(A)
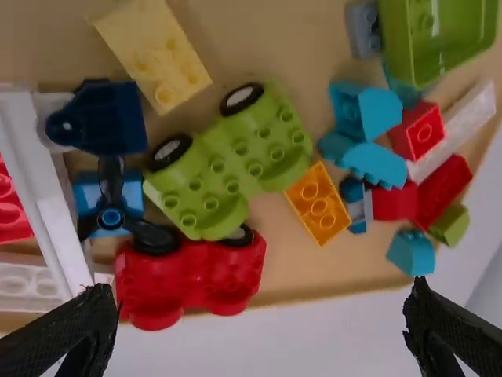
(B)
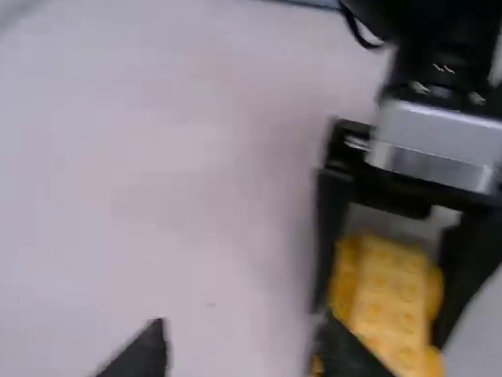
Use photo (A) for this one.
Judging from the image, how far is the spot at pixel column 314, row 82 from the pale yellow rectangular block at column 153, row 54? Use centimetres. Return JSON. {"result_cm": 10.5}
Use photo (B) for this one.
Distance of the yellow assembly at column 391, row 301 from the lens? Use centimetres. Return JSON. {"result_cm": 19.0}
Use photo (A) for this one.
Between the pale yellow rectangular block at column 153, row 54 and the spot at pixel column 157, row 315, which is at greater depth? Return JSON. {"result": "spot at pixel column 157, row 315"}
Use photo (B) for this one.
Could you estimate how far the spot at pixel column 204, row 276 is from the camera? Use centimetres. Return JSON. {"result_cm": 24.2}
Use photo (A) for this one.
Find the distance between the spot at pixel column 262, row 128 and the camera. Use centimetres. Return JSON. {"result_cm": 17.1}
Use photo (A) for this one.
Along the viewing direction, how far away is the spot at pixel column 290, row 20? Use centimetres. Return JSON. {"result_cm": 17.8}
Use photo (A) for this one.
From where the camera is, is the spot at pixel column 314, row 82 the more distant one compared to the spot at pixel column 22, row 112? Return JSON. {"result": true}
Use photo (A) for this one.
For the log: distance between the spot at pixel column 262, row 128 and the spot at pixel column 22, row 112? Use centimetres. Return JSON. {"result_cm": 10.9}
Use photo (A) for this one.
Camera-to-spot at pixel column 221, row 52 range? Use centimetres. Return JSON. {"result_cm": 17.1}
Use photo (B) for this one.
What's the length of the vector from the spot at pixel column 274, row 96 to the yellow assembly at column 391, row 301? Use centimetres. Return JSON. {"result_cm": 23.8}
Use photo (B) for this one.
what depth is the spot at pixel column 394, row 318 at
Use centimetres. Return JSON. {"result_cm": 18.4}
